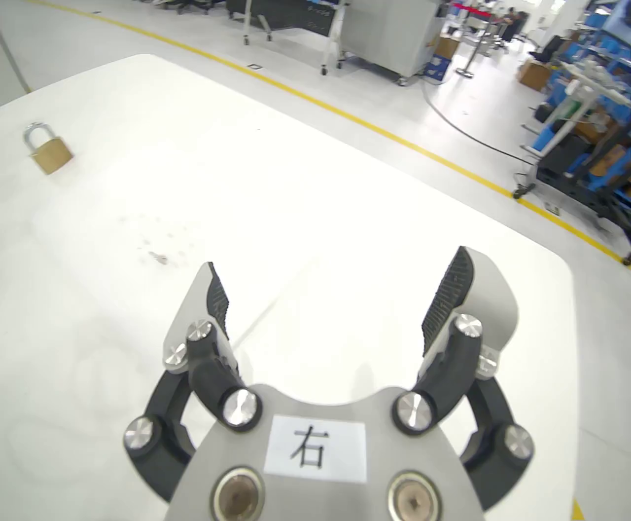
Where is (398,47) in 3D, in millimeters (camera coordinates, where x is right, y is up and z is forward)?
(894, 2128, 2407)

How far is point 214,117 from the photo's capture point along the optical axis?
419mm

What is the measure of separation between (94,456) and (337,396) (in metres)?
0.19

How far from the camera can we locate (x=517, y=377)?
0.23 m

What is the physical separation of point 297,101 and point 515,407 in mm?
2394

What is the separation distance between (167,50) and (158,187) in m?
3.22

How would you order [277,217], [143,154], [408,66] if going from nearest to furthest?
[277,217]
[143,154]
[408,66]

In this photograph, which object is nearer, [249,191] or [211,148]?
[249,191]

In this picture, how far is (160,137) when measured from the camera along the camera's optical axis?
0.37 meters

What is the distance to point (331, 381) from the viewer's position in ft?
0.68

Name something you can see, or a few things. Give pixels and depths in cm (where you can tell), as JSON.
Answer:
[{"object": "padlock", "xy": [50, 150]}, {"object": "table", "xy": [345, 188], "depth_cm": 35.3}]

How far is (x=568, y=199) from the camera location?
5.831ft

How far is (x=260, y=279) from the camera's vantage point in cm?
25.3

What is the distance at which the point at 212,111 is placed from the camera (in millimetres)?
430

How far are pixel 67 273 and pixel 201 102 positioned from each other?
37.7cm

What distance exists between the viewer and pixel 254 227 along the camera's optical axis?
290mm

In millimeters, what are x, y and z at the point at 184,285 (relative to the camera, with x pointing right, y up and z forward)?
(-133, -39, 239)

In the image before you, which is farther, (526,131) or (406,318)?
(526,131)
